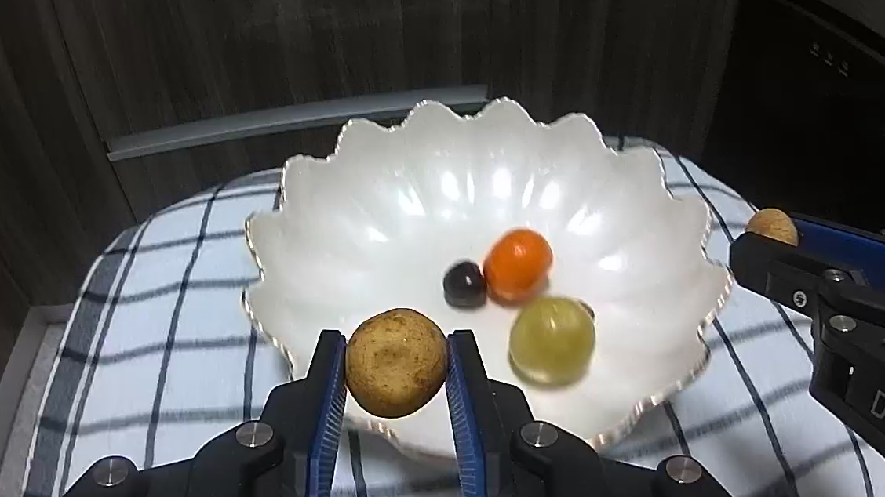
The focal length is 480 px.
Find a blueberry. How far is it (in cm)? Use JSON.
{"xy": [464, 281], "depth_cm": 28.6}
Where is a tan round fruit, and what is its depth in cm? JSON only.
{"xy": [398, 352], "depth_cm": 10.9}
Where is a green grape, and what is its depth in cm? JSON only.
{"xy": [551, 334], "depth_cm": 23.0}
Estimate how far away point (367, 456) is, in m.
0.230
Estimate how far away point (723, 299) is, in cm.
20.6
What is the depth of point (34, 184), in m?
0.649
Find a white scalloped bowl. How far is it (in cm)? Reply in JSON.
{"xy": [368, 228], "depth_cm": 34.5}
